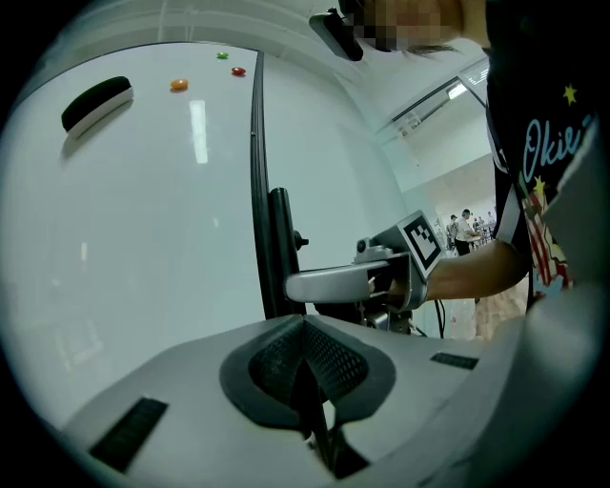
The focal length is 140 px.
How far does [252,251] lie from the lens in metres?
0.46

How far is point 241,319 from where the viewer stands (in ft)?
1.27

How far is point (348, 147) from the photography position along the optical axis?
0.93 metres

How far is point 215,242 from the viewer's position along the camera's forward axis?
0.40 metres

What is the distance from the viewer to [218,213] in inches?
16.68

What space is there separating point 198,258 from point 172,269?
8.5 cm

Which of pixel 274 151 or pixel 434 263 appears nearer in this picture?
pixel 434 263

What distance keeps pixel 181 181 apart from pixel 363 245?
1.891ft

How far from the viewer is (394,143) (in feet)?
3.46

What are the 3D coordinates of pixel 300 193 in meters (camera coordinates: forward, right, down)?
(0.615, -0.021, -0.221)

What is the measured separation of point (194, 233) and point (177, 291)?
6.89 inches

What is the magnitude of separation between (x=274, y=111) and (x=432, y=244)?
0.98m

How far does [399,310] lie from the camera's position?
0.15 metres

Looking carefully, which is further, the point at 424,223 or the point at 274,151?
the point at 274,151

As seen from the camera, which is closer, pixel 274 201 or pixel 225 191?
pixel 274 201

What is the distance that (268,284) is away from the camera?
0.14m

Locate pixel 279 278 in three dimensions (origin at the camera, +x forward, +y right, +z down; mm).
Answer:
(141, -26, 35)

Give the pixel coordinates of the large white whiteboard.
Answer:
[144,210]

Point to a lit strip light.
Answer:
[463, 90]
